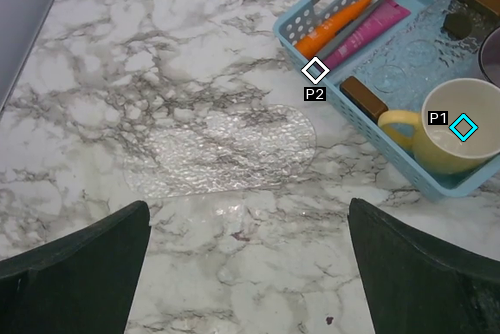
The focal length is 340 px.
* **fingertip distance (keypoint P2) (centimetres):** 28
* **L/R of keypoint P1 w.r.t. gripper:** right
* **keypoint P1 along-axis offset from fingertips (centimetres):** 17
